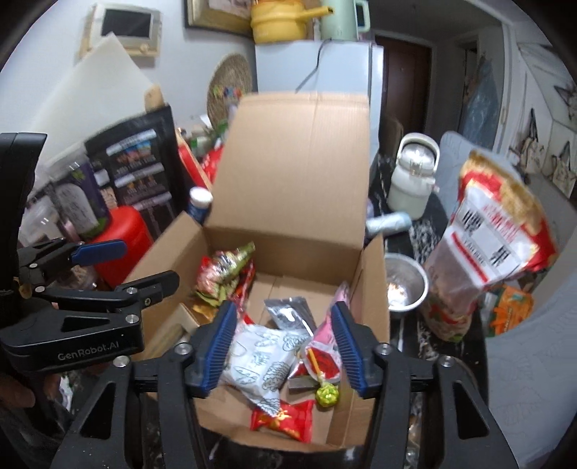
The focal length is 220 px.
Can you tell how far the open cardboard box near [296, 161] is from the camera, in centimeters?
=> About 30.0 cm from the camera.
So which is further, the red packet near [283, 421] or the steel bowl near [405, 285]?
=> The steel bowl, by depth.
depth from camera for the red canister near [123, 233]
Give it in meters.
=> Maybe 0.225 m.
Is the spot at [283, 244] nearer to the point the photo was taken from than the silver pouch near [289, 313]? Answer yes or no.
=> no
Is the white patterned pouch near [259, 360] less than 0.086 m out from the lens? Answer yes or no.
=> no
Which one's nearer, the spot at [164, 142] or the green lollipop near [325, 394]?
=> The nearer one is the green lollipop near [325, 394].
